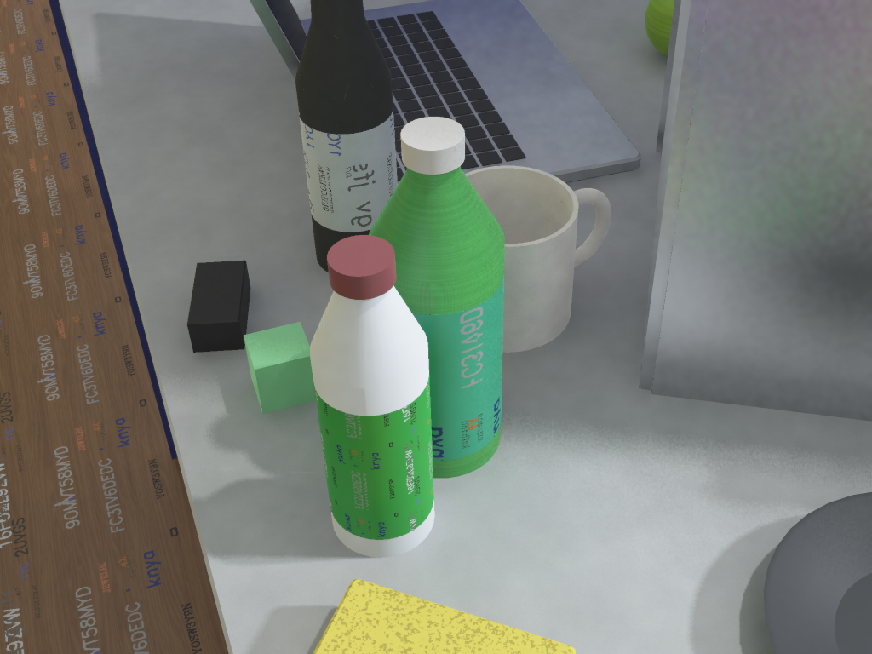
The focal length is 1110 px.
| est. distance the block near (280, 367) to the bottle near (373, 404) | 15 cm. |
| distance from the spot at pixel (817, 431) to the spot at pixel (458, 331) | 24 cm. |
| the spot at pixel (423, 307) / the spot at pixel (585, 128) distance | 39 cm. |
